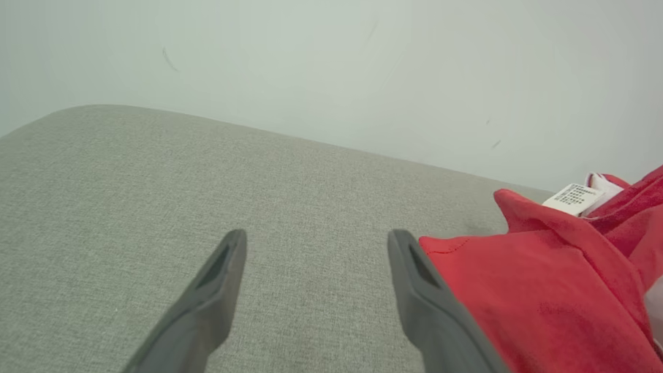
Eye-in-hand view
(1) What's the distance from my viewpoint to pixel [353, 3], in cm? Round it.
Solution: 51
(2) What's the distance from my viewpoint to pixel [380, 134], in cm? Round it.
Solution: 61
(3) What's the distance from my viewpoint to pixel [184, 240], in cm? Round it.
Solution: 23
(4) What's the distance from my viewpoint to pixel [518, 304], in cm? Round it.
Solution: 20
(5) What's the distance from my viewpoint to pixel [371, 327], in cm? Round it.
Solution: 21
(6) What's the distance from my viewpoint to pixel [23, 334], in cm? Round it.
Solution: 16
